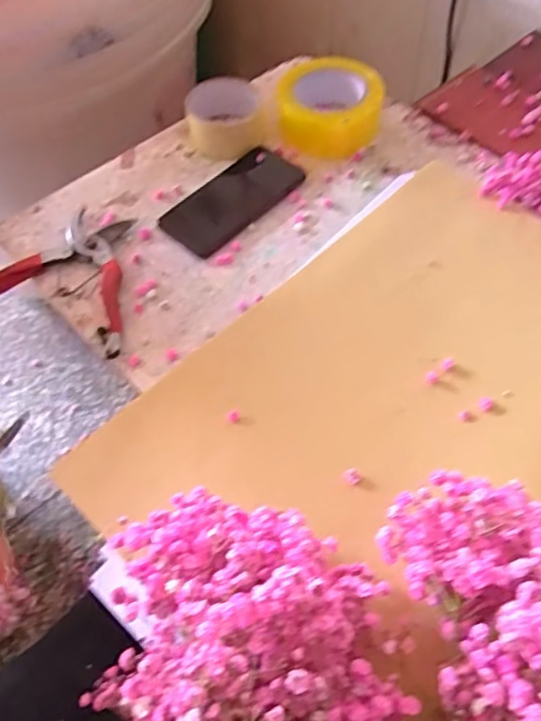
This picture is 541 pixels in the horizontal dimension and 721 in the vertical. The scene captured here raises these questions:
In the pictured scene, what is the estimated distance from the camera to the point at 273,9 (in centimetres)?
142.4

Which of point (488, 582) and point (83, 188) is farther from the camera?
point (83, 188)

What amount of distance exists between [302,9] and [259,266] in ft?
3.217

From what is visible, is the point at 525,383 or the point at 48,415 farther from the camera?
the point at 48,415

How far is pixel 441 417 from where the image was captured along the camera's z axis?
0.510 meters

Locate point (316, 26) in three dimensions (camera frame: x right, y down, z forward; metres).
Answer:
(0.098, -0.713, 1.350)

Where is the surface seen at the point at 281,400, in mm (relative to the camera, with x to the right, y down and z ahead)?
(9, 33, 524)

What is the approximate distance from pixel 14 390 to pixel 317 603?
43.84 inches

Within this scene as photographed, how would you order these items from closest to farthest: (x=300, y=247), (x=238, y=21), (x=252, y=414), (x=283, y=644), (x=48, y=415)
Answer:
(x=283, y=644), (x=252, y=414), (x=300, y=247), (x=48, y=415), (x=238, y=21)

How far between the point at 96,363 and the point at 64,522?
1.106ft

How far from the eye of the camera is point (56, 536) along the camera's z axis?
1130mm

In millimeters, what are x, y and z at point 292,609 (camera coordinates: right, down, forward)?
(13, 138, 355)

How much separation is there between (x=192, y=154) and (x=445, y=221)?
0.305 meters

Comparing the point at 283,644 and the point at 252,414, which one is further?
the point at 252,414

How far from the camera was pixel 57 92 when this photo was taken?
0.879 metres

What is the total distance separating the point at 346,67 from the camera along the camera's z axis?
72.6cm

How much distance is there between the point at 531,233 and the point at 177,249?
35.6cm

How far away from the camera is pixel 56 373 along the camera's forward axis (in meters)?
1.326

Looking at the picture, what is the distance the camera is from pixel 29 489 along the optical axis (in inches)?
46.74

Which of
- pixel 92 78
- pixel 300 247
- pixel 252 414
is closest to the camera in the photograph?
pixel 252 414

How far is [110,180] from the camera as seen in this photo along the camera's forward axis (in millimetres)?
717

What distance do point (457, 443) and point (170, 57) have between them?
2.526 ft

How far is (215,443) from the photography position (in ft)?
1.673
